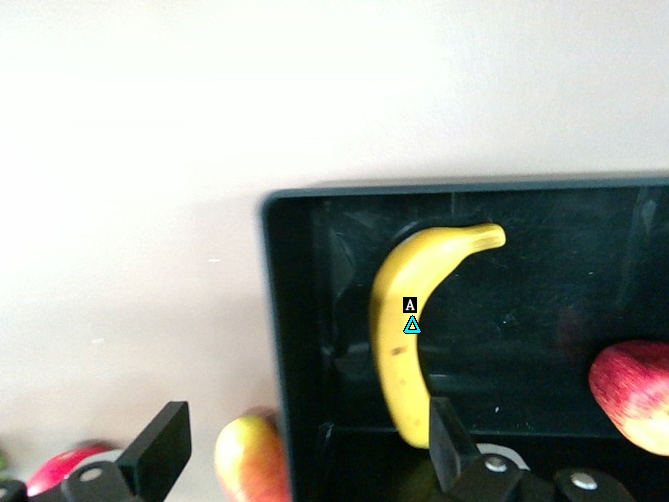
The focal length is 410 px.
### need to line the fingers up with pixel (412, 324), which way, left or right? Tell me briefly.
Going by the photo, right.

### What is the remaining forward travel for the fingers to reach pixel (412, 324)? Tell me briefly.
5.1 inches from the fingertips.

